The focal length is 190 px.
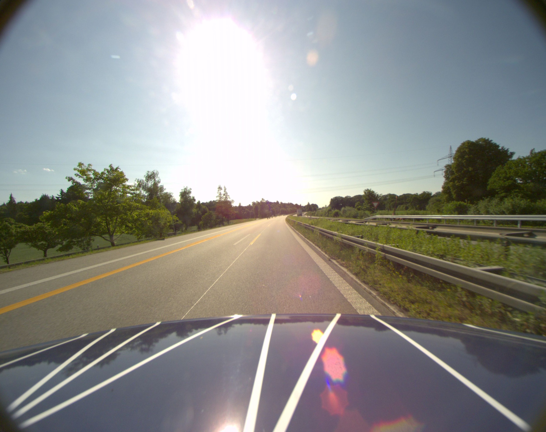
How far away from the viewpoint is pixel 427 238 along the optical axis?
4571 millimetres

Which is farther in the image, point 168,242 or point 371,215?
point 371,215

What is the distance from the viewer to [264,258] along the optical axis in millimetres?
7528

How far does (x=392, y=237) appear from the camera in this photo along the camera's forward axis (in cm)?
559

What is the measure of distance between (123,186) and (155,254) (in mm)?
10241

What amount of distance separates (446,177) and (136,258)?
309ft

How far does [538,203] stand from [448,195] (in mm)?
70696

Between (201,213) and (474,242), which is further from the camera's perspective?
(201,213)

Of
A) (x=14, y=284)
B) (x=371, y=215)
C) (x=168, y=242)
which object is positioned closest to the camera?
(x=14, y=284)

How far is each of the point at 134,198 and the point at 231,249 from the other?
42.5ft

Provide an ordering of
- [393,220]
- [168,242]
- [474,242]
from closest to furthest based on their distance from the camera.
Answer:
[474,242] < [168,242] < [393,220]

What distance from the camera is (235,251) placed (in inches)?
355

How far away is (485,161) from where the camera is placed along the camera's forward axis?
2404 inches

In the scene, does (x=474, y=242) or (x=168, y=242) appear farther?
(x=168, y=242)

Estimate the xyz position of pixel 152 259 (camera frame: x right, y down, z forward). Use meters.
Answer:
(-4.97, 1.68, 7.81)

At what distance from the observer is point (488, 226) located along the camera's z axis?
553 inches

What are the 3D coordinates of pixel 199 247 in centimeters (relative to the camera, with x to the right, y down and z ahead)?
(-412, 161, 1066)

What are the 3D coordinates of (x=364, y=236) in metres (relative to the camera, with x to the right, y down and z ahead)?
(3.07, 0.62, 6.47)

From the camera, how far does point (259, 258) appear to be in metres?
7.55

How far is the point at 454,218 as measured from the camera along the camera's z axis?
16516mm

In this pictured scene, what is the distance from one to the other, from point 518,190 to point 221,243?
75.7 m

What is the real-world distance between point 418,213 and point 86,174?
34.3 metres

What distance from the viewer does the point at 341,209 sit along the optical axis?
63.4m
